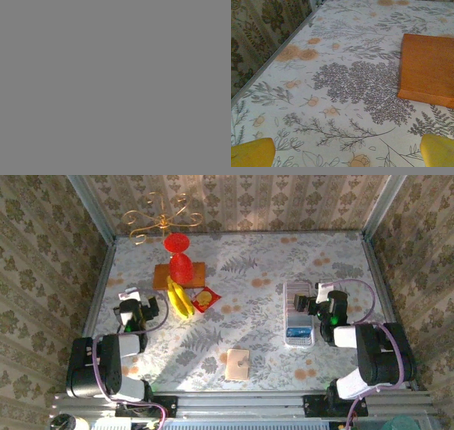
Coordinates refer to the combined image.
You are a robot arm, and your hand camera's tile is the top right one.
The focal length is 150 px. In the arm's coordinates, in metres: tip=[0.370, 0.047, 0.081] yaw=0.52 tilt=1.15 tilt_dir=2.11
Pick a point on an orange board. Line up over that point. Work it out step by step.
Orange board: pixel (433, 71)
Spot straight below the gripper: (349, 166)
Offset right in the image ≈ 0.110 m
Offset up in the image ≈ 0.103 m
Image right, in the arm's axes = (cos(yaw), sin(yaw)) = (cos(0.52), sin(0.52)) = (0.868, 0.497)
Image up, in the arm's axes = (-sin(yaw), cos(yaw)) = (-0.497, 0.868)
Move = offset right × image right + offset up × image up = 0.110 × (0.868, 0.497) + 0.103 × (-0.497, 0.868) = (0.044, 0.144) m
Target = tip + move = (0.370, 0.047) + (0.044, 0.144) = (0.414, 0.191) m
Distance to move = √(0.044² + 0.144²) = 0.151 m
Lined up already (within 0.02 m)? 0.151 ≥ 0.02, so no
